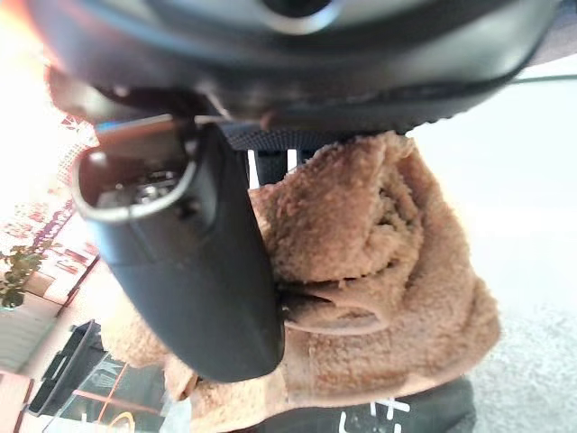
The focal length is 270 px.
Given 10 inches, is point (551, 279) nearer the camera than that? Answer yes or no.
No
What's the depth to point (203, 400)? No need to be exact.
About 13 centimeters
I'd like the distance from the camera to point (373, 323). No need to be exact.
About 8 centimeters
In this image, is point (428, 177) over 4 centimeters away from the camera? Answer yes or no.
Yes
